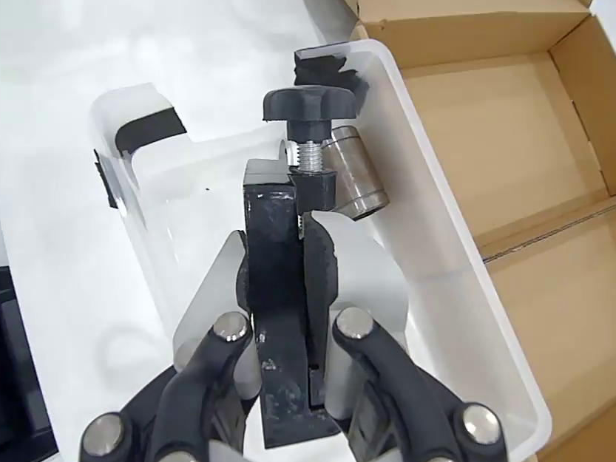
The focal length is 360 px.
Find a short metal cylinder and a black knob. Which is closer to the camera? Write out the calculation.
Short metal cylinder: pixel (358, 181), depth ≈ 27.2 cm
Black knob: pixel (310, 103), depth ≈ 12.3 cm
Depths: 12.3 < 27.2
Closer: black knob
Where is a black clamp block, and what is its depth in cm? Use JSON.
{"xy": [280, 307], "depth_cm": 12.1}
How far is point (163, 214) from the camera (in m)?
0.282
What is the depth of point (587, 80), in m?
0.406
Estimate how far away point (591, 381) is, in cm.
35.9
